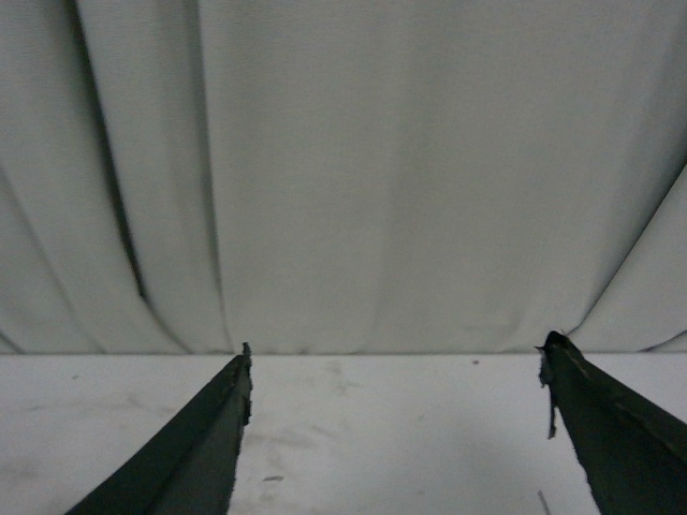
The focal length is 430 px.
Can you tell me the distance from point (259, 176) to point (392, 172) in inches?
3.67

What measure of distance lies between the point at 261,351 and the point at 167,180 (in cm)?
20.8

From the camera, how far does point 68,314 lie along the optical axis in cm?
38.9

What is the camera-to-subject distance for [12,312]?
0.38 meters

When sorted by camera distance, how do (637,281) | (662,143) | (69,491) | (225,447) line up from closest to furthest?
(225,447), (662,143), (69,491), (637,281)

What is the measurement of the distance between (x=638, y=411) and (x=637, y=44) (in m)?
0.27

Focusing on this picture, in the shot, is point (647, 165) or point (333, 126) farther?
point (647, 165)

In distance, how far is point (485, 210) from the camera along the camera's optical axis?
1.060 feet

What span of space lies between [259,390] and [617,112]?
366 millimetres

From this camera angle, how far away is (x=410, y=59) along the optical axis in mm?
255

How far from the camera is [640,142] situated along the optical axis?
0.30 metres

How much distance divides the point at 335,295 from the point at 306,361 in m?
0.10

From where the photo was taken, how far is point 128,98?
0.26m

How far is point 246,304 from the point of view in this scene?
0.38 meters

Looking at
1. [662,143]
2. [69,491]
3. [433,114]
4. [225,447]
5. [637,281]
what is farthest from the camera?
[637,281]

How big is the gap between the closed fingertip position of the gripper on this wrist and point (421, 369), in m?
0.35

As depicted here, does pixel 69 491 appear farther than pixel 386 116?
Yes

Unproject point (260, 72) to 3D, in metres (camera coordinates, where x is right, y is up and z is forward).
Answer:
(-0.050, 0.114, 0.255)

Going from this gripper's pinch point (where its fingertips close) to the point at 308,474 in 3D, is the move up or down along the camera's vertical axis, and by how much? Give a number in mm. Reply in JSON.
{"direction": "down", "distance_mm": 147}

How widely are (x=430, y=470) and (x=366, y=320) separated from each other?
0.455 ft

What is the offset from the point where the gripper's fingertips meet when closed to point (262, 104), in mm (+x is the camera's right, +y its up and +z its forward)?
(-59, 121, 166)

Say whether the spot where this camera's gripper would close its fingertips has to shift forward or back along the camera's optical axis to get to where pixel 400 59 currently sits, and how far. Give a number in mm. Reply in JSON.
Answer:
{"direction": "forward", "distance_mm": 155}

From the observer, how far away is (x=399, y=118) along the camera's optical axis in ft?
0.91

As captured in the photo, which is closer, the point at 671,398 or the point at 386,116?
the point at 386,116

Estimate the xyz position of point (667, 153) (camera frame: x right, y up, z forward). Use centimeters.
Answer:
(23.5, 7.9, 30.8)

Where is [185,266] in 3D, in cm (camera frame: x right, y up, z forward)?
(-13.0, -0.3, 34.8)

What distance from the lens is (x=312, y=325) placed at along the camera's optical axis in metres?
0.41
